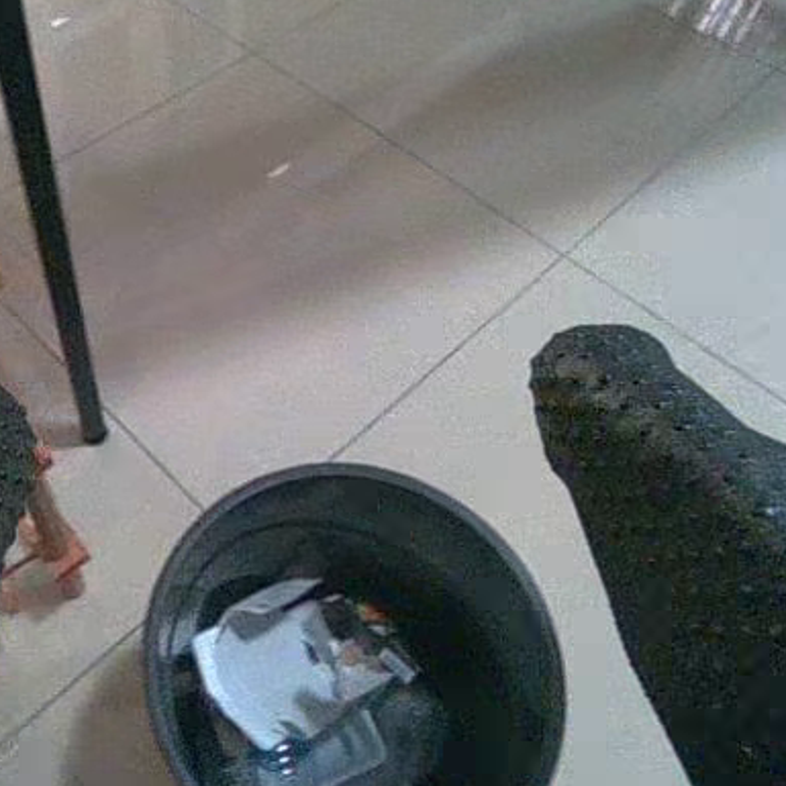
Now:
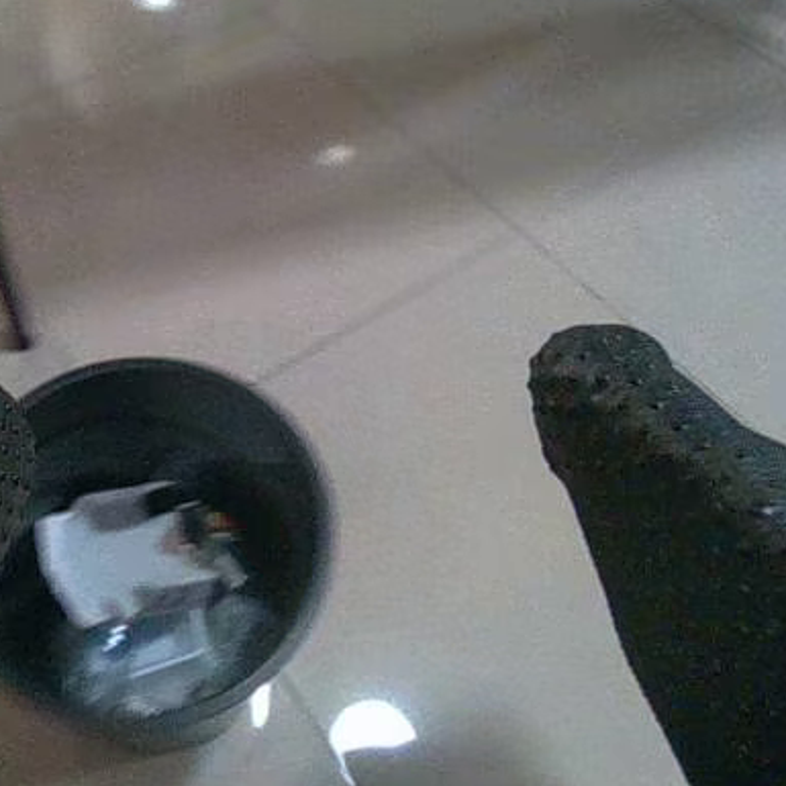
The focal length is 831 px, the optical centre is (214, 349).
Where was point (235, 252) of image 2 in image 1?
[287, 308]
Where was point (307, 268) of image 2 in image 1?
[363, 317]
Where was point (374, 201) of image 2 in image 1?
[412, 238]
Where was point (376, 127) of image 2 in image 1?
[396, 161]
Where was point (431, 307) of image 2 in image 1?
[494, 341]
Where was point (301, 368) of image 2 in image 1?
[382, 423]
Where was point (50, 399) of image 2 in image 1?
[214, 525]
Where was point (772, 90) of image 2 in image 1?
[757, 84]
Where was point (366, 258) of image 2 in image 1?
[419, 298]
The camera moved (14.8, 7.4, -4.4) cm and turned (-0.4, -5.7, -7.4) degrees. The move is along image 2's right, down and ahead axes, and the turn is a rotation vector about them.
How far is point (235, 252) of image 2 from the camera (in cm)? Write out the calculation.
Match in image 1: (287, 308)
Lens distortion: small
Without the rotation = (287, 308) rotated by (0.4, 5.7, 7.4) degrees = (376, 317)
Disparity in x = 376 - 235 = 141 px
Pixels from centre = 376 - 214 = 162 px
Depth = (focal length * move right - pixels from centre * move ahead) / disparity = (831 * 14.8 - 162 * (-4.4)) / 141 = (12298.8 - (-712.8)) / 141 = 13011.6 / 141 = 92.3 cm
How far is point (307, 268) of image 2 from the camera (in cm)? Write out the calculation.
Match in image 1: (363, 317)
Lens distortion: small
Without the rotation = (363, 317) rotated by (0.4, 5.7, 7.4) degrees = (453, 336)
Disparity in x = 453 - 307 = 146 px
Pixels from centre = 453 - 214 = 239 px
Depth = (focal length * move right - pixels from centre * move ahead) / disparity = (831 * 14.8 - 239 * (-4.4)) / 146 = (12298.8 - (-1051.6)) / 146 = 13350.4 / 146 = 91.4 cm
